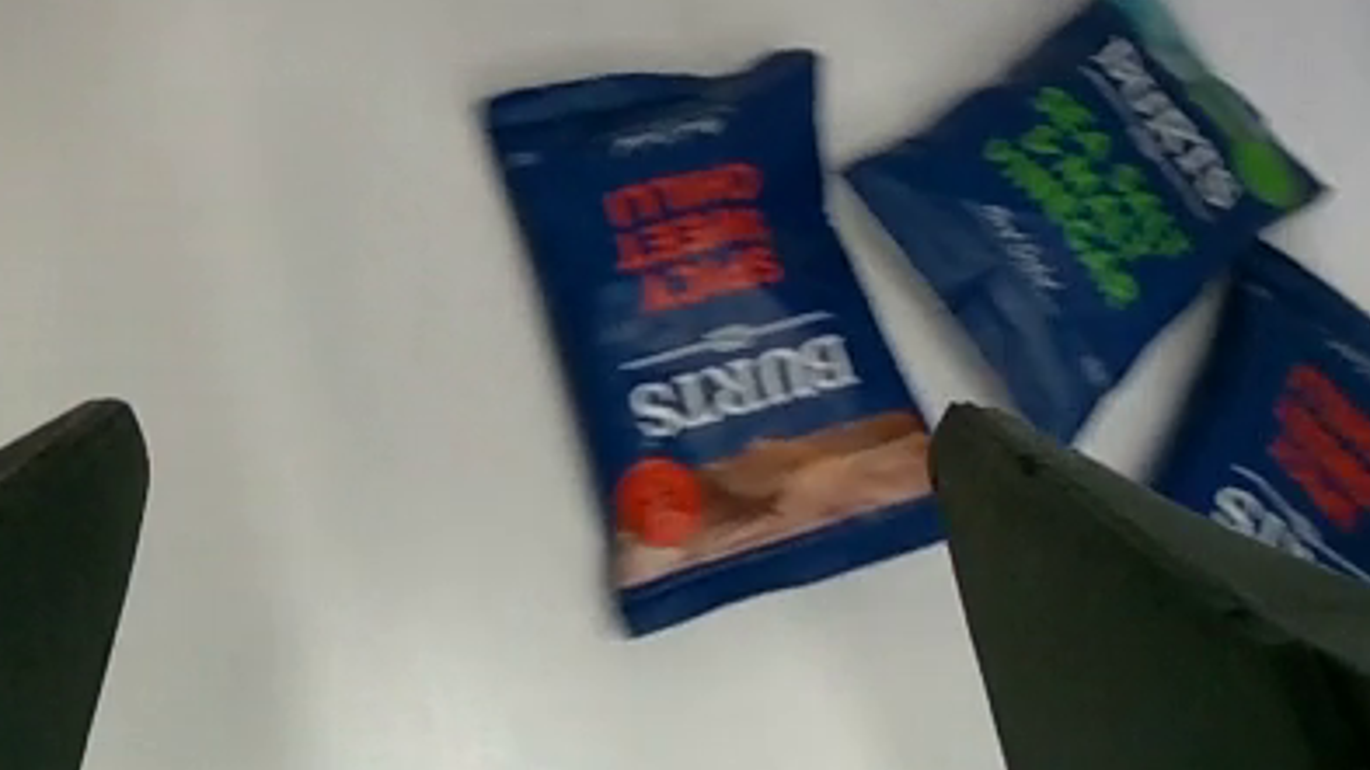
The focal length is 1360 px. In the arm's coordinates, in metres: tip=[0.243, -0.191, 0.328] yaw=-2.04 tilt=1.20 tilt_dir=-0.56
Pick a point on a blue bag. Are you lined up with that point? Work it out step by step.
Blue bag: pixel (758, 444)
Where the gripper would land if lowered straight down: (331, 625)
Error right in the image ≈ 0.143 m
Error up in the image ≈ 0.063 m
Image right, in the arm's axes = (cos(yaw), sin(yaw)) = (cos(-2.04), sin(-2.04)) = (-0.452, -0.892)
Image up, in the arm's axes = (-sin(yaw), cos(yaw)) = (0.892, -0.452)
Move = error right × image right + error up × image up = 0.143 × (-0.452, -0.892) + 0.063 × (0.892, -0.452) = (-0.008, -0.156) m
New position = tip + move = (0.243, -0.191) + (-0.008, -0.156) = (0.235, -0.347) m
Length of the move = √((-0.008)² + (-0.156)²) = 0.156 m
Lined up (within 0.02 m)? 0.156 ≥ 0.02, so no
